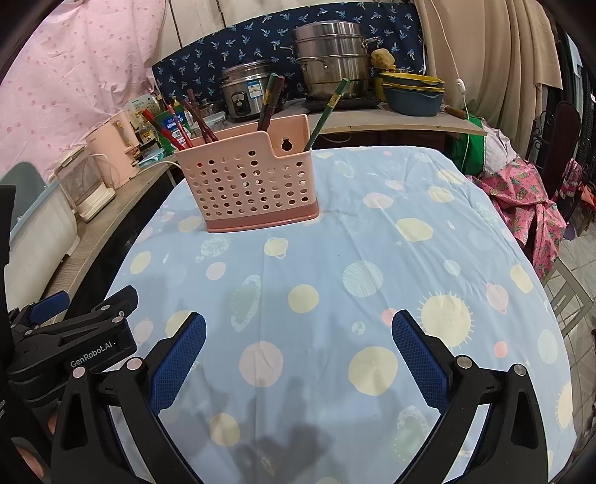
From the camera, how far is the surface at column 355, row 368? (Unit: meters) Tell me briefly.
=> It's about 0.187 m away.
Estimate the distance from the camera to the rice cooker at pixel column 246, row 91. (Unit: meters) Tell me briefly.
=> Looks like 0.743 m.
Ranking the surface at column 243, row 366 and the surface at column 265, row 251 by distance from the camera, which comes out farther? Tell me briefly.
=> It's the surface at column 265, row 251.
